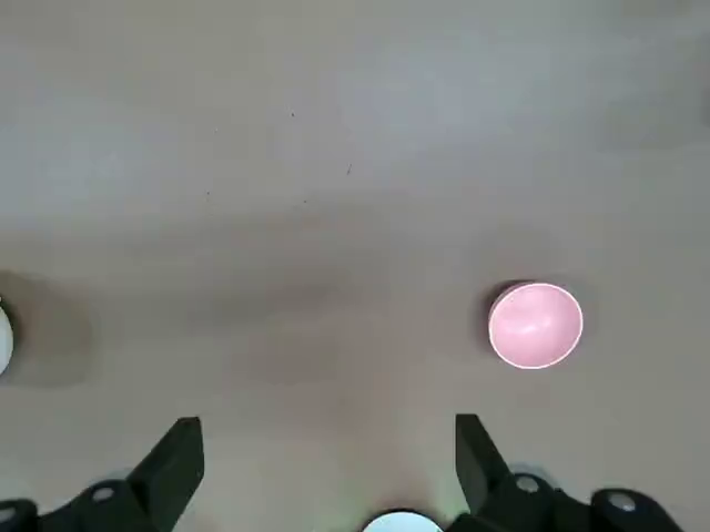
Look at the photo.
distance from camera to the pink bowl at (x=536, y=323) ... 60.0 centimetres
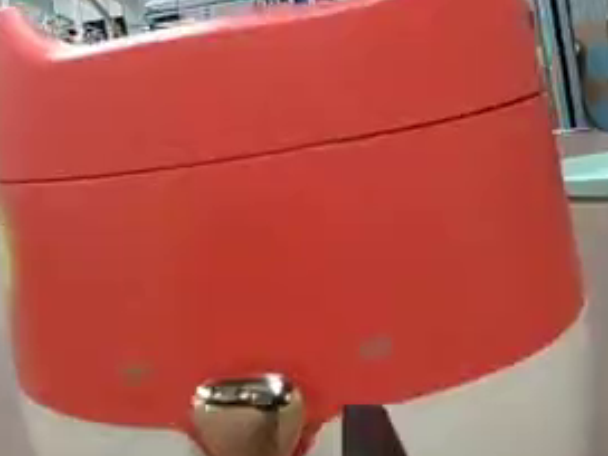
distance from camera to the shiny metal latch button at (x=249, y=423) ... 19.7 centimetres
